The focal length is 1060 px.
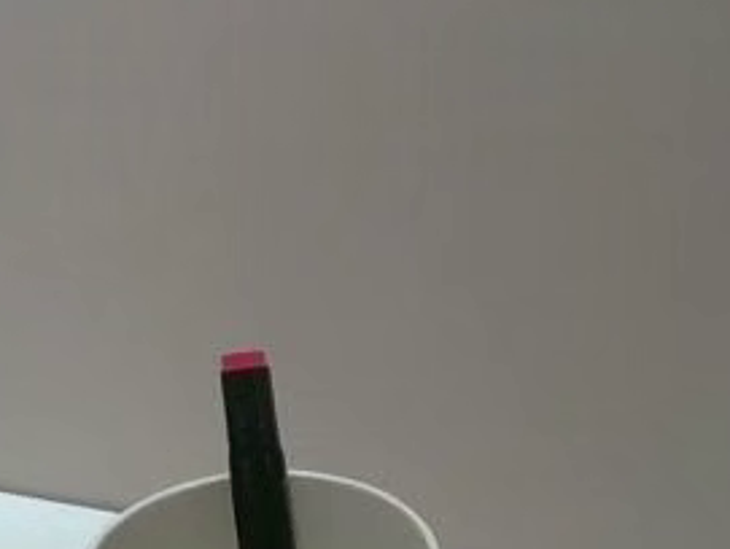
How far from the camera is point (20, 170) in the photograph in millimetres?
454

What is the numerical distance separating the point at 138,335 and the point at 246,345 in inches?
2.01

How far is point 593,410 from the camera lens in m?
0.408

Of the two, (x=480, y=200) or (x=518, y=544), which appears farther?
(x=518, y=544)

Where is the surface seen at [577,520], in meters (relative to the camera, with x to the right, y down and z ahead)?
(0.087, 0.100, 0.426)

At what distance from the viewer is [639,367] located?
396mm

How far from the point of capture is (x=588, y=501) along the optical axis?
1.381ft

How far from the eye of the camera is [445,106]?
15.23 inches

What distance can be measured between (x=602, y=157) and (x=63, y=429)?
27.8 cm

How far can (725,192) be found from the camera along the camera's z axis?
1.197 feet

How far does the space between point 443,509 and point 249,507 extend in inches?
6.99

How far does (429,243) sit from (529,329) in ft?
0.165

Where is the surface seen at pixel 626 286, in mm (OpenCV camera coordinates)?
(96, 5, 387)

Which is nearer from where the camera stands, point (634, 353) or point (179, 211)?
point (634, 353)

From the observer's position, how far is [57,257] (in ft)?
1.517

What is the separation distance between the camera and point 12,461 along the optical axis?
0.509 metres

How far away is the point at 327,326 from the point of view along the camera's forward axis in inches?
17.02

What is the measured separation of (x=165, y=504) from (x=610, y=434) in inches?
7.59

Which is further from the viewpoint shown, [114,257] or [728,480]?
[114,257]

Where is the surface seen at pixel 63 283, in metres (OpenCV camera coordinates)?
(-0.132, 0.004, 0.467)

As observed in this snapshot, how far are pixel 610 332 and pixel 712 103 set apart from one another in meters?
0.091
